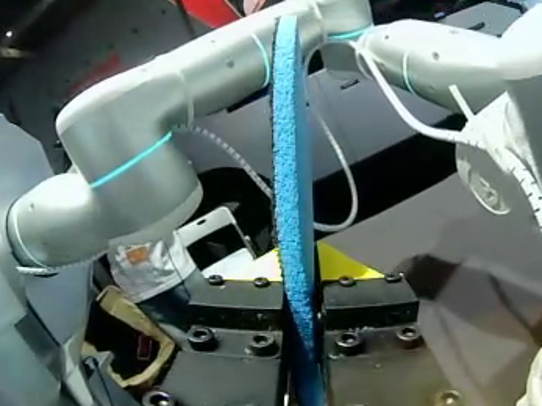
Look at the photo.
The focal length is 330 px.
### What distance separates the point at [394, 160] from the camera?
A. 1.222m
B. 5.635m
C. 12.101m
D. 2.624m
D.

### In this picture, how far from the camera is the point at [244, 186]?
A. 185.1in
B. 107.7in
B.

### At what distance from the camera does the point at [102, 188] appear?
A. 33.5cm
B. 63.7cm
A.

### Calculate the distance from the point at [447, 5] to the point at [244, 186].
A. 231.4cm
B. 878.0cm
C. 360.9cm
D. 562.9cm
A.

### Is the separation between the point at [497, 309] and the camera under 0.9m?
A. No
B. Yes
B.

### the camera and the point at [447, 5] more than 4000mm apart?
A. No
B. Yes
A.

